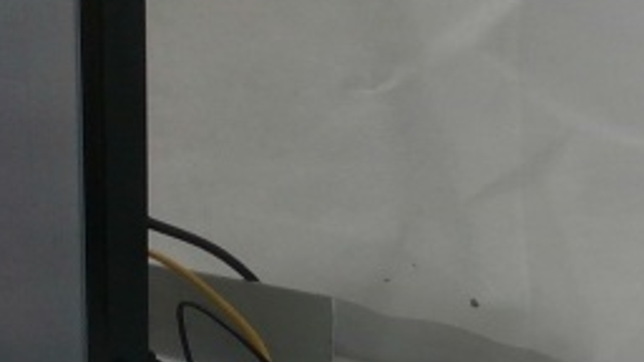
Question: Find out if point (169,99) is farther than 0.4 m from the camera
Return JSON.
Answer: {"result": true}

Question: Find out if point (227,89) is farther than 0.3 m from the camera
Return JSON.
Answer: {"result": true}

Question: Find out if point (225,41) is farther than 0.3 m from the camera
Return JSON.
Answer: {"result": true}

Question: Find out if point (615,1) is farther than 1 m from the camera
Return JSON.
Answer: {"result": false}

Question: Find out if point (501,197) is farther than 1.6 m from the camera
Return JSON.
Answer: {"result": false}

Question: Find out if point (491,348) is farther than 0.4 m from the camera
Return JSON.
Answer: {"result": true}

